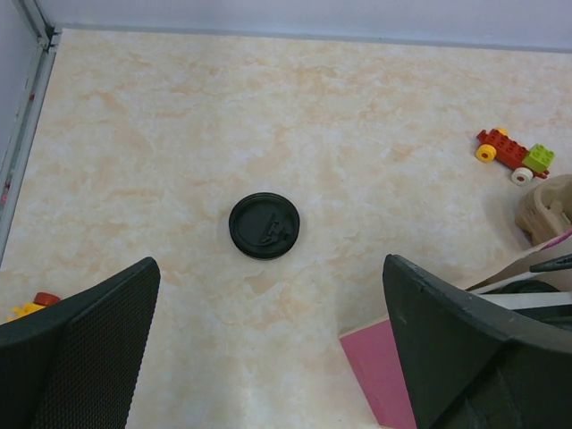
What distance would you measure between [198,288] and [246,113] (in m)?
0.292

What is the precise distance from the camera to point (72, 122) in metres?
0.571

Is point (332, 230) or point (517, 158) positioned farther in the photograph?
point (517, 158)

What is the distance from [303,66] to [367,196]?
0.271 m

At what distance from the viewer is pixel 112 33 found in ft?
2.173

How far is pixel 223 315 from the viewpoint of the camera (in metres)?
0.478

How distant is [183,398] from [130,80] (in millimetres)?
488

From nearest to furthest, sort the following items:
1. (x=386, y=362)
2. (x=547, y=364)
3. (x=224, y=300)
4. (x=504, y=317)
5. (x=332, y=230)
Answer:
(x=547, y=364) → (x=504, y=317) → (x=386, y=362) → (x=224, y=300) → (x=332, y=230)

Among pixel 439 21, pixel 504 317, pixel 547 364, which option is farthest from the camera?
pixel 439 21

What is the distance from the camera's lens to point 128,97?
0.605 metres

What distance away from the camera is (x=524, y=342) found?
0.069m

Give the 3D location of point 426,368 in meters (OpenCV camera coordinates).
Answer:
(0.039, 0.043, 0.109)

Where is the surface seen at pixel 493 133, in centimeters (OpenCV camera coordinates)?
(33.5, -13.1, 63.3)

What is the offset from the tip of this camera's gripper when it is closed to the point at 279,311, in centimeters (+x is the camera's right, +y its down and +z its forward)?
(-0.3, 10.3, 34.0)

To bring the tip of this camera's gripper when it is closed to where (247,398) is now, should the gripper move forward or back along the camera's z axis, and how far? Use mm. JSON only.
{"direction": "forward", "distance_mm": 292}

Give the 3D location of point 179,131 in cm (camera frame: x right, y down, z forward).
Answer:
(-16.5, -12.8, 58.9)

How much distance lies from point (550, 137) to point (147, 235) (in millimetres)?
692

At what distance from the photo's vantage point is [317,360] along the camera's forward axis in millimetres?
470

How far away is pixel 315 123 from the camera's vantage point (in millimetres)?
631

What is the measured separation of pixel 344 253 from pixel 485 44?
1.844 ft

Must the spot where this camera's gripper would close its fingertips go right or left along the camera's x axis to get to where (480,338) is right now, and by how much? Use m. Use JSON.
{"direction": "right", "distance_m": 0.046}

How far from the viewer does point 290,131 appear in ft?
2.022

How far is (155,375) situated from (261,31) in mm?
604

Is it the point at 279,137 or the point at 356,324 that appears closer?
the point at 356,324

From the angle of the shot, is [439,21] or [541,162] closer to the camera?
[541,162]

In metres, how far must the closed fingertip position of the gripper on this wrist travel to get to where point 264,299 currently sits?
0.356

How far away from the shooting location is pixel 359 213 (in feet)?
1.865
